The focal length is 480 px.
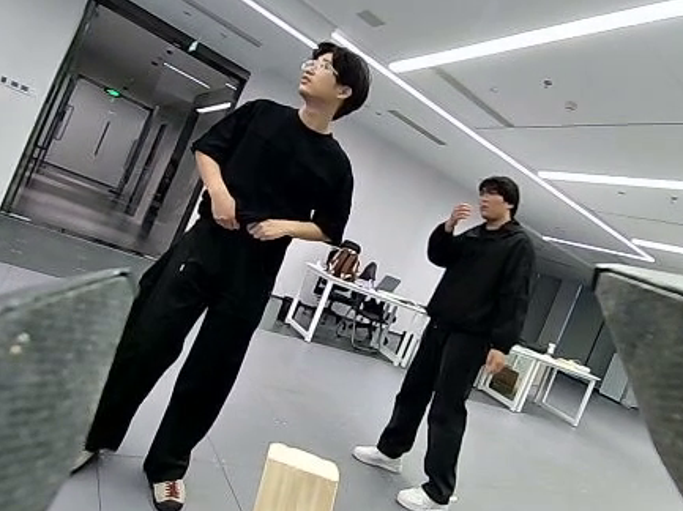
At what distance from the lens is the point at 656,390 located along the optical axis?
70 millimetres

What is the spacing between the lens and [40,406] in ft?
0.239

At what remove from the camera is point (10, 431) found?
0.068 metres

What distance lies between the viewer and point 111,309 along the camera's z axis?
3.57 inches

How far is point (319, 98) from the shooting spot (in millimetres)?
1526

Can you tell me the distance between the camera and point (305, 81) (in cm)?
152.7

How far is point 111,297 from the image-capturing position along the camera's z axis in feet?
0.297

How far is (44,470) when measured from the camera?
0.075 metres
